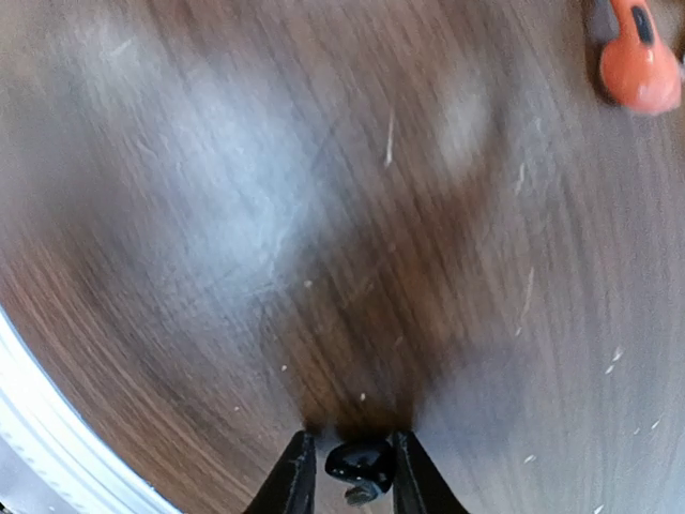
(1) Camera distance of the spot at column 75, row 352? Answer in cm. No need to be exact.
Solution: About 9 centimetres from the camera.
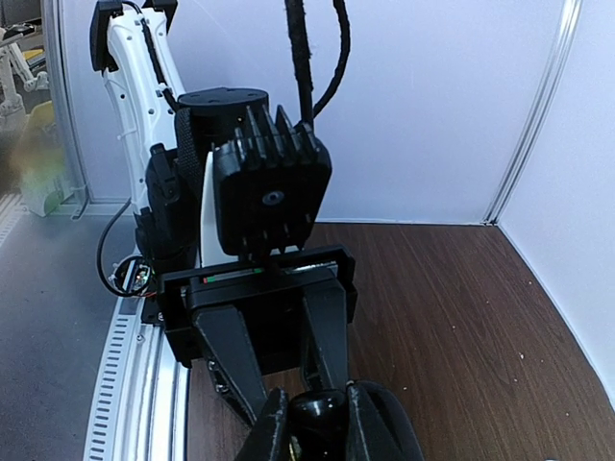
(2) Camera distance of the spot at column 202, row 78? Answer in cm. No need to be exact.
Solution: About 51 centimetres from the camera.
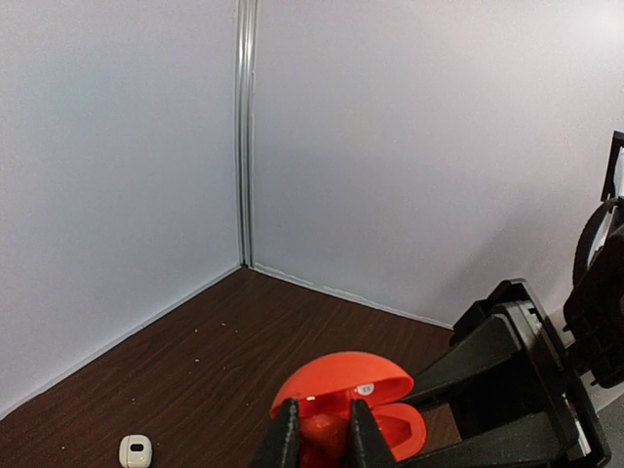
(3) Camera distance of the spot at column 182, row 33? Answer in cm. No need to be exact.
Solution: About 55 centimetres from the camera.
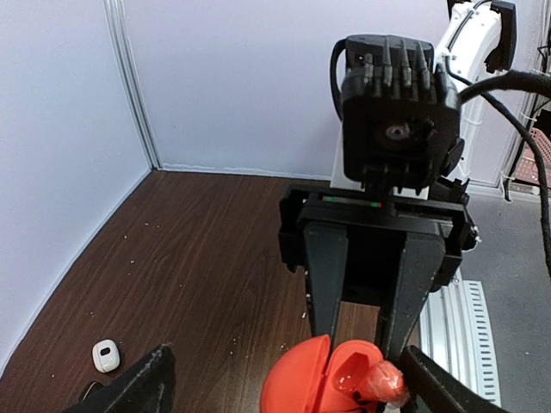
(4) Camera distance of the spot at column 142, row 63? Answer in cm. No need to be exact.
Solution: About 65 centimetres from the camera.
